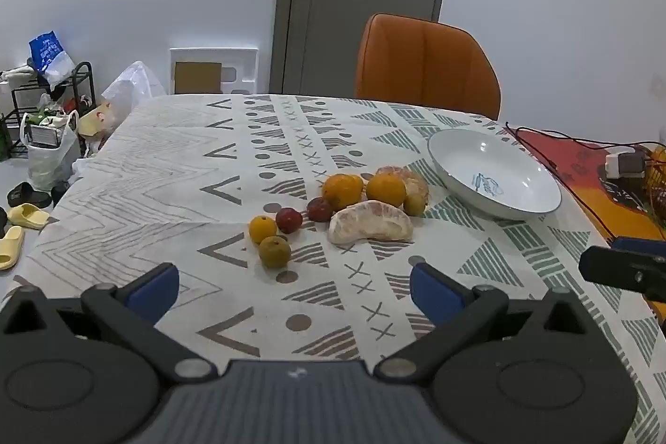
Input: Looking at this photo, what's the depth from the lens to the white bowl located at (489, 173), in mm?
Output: Roughly 467 millimetres
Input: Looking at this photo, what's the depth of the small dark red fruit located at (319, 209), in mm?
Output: Roughly 343 millimetres
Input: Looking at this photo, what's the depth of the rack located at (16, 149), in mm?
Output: Roughly 1616 millimetres
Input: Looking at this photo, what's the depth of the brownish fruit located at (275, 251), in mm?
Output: Roughly 285 millimetres
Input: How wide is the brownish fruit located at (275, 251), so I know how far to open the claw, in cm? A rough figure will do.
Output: Roughly 3 centimetres
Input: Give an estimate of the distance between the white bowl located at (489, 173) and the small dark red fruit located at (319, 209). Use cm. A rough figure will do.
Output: Roughly 30 centimetres
